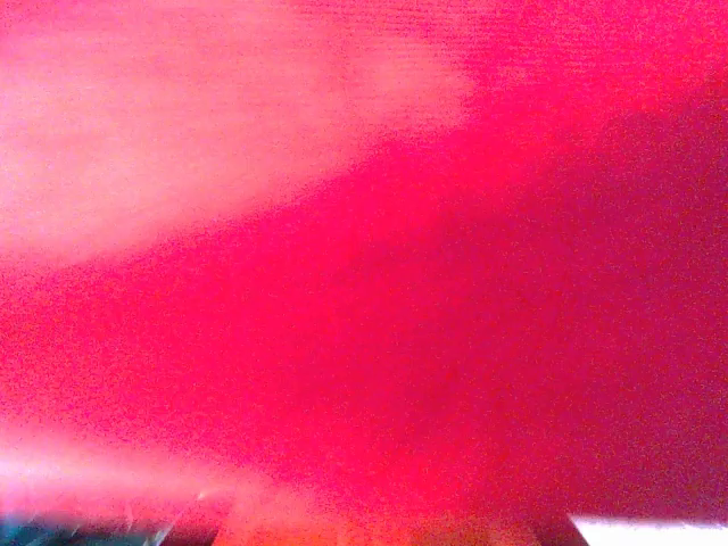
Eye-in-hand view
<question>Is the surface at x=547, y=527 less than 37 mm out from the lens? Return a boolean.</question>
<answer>False</answer>
